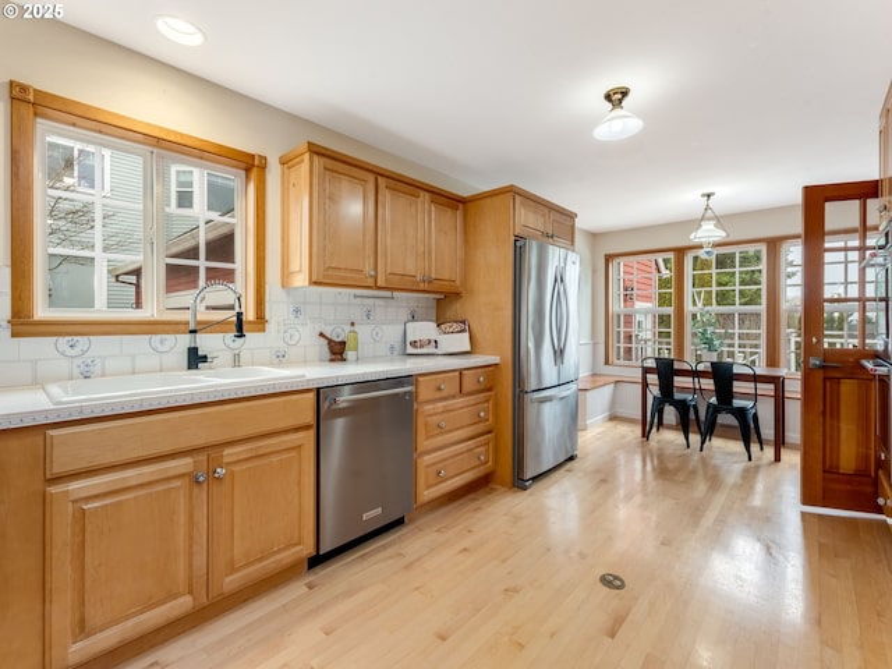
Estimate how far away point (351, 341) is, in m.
2.81
